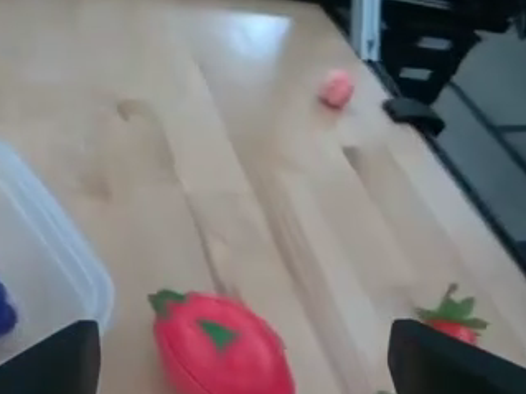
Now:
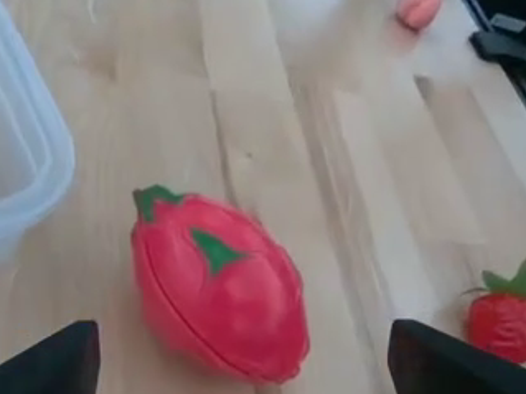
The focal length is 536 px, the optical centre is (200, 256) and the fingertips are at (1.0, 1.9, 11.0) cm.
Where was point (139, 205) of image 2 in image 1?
[155, 306]
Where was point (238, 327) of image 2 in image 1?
[241, 386]
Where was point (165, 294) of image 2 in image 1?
[187, 371]
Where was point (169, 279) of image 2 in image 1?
[187, 359]
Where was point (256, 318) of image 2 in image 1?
[253, 378]
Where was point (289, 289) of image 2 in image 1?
[273, 350]
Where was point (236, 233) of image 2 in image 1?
[229, 317]
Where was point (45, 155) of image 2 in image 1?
[89, 284]
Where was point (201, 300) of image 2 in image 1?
[213, 371]
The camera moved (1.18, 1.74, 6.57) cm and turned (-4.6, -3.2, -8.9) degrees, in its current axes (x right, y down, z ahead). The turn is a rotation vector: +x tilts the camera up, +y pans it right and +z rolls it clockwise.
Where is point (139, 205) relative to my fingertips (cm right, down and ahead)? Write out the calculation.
Match in image 1: (155, 306)
Lens distortion: small
Without the rotation = (155, 306) rotated by (4.6, 3.2, 8.9) degrees = (181, 258)
Shift in y = 258 - 205 = 53 px
Pixels from centre = 258 - 256 = 2 px
Depth = (focal length * move down - pixels from centre * move ahead) / shift = (536 * 1.74 - 2 * 6.57) / 53 = (932.64 - 13.14) / 53 = 919.5 / 53 = 17.3 cm
Right of the camera = (x - centre x) * depth / focal length = (139 - 200) * 17.3 / 536 = -2.0 cm
Down from the camera = (y - centre y) * depth / focal length = (205 - 256) * 17.3 / 536 = -1.6 cm
Offset = (right, down, depth) - fingertips = (-2.0, -1.6, 17.3) - (1.0, 1.9, 11.0) = (-3.0, -3.5, 6.3) cm
Would closing now pinch that exact spot? no
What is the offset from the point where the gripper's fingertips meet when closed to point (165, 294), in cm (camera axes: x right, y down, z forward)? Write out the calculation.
Match in image 1: (187, 371)
Lens distortion: small
Without the rotation = (187, 371) rotated by (4.6, 3.2, 8.9) degrees = (203, 326)
Shift in x = 203 - 165 = 38 px
Pixels from centre = 203 - 200 = 3 px
Depth = (focal length * move right - pixels from centre * move ahead) / shift = (536 * 1.18 - 3 * 6.57) / 38 = (632.48 - 19.71) / 38 = 612.77 / 38 = 16.1 cm
Right of the camera = (x - centre x) * depth / focal length = (165 - 200) * 16.1 / 536 = -1.1 cm
Down from the camera = (y - centre y) * depth / focal length = (294 - 256) * 16.1 / 536 = 1.1 cm
Offset = (right, down, depth) - fingertips = (-1.1, 1.1, 16.1) - (1.0, 1.9, 11.0) = (-2.1, -0.8, 5.1) cm
Would closing now pinch that exact spot? no
